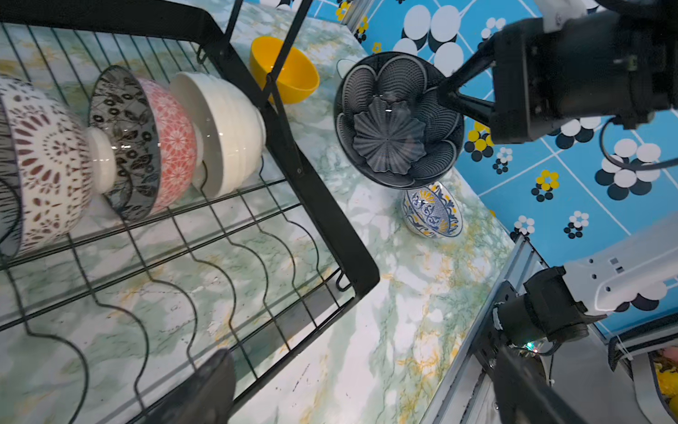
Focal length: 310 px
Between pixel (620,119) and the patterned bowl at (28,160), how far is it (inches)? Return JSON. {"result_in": 13.4}
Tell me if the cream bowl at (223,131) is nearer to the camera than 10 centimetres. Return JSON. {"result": false}
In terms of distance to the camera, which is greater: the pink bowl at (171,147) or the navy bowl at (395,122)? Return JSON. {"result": "navy bowl"}
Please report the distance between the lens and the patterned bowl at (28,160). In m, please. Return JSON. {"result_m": 0.185}
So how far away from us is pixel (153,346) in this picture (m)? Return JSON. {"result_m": 0.265}
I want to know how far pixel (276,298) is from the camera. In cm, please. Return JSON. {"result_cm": 33.9}
